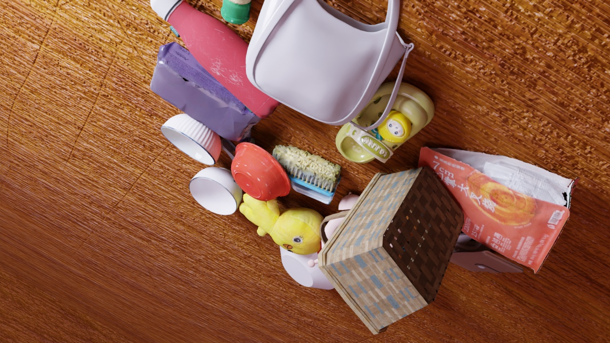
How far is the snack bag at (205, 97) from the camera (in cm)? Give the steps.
Edges: (157, 54), (258, 121)
Actual size across the view: about 21.0 cm
Apparent size = sqrt((258 - 157)^2 + (121 - 54)^2) = 121 px
Focal length: about 440 px
Depth = focal length * actual size / apparent size = 440 * 21.0 / 121 = 76.4 cm
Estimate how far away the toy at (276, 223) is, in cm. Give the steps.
Edges: (239, 210), (319, 232)
Actual size across the view: about 17.2 cm
Apparent size = sqrt((319 - 239)^2 + (232 - 210)^2) = 83 px
Depth = focal length * actual size / apparent size = 440 * 17.2 / 83 = 91.2 cm
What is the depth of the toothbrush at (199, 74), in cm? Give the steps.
Edges: (160, 46), (252, 113)
Actual size across the view: about 18.4 cm
Apparent size = sqrt((252 - 160)^2 + (113 - 46)^2) = 114 px
Depth = focal length * actual size / apparent size = 440 * 18.4 / 114 = 71.0 cm
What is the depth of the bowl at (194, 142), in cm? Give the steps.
Edges: (166, 120), (219, 157)
Actual size across the view: about 12.0 cm
Apparent size = sqrt((219 - 166)^2 + (157 - 120)^2) = 65 px
Depth = focal length * actual size / apparent size = 440 * 12.0 / 65 = 81.2 cm
